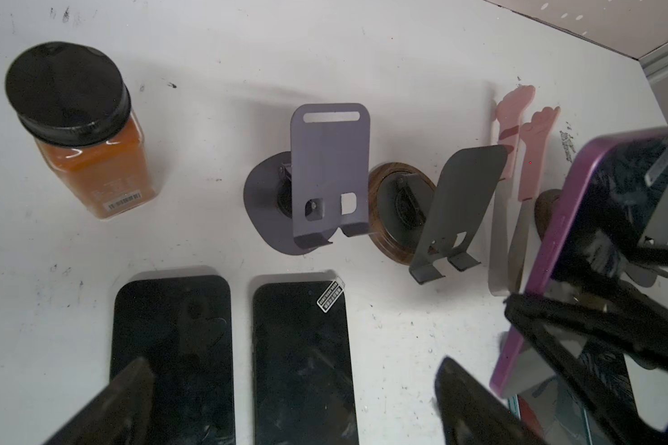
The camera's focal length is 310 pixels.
* **the spice jar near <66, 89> distance along gripper axis (inches):** 3
* **the grey stand near <297, 183> depth along approach from the jaw tips (inches):** 4
* **the phone near <622, 168> along-axis offset from the jaw tips (inches):** 2
* **L/R offset from the gripper to the phone near <622, 168> (inches):** 6 right
* **the spice jar offset left or right of the gripper (inches):** 4 left
